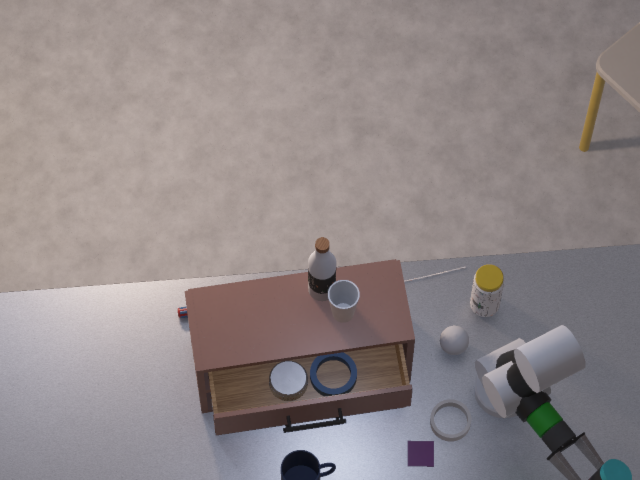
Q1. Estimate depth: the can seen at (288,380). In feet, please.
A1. 15.7 ft

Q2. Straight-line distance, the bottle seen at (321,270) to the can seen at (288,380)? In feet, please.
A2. 0.9 ft

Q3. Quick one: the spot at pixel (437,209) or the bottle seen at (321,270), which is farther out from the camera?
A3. the spot at pixel (437,209)

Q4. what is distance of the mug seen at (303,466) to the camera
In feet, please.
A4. 16.0 ft

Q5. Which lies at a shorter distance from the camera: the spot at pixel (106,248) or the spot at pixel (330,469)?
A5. the spot at pixel (330,469)

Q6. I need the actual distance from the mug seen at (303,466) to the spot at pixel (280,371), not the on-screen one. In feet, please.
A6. 0.8 ft

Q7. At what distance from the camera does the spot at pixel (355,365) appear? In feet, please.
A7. 15.8 ft

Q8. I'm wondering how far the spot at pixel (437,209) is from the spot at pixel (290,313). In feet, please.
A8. 4.3 ft

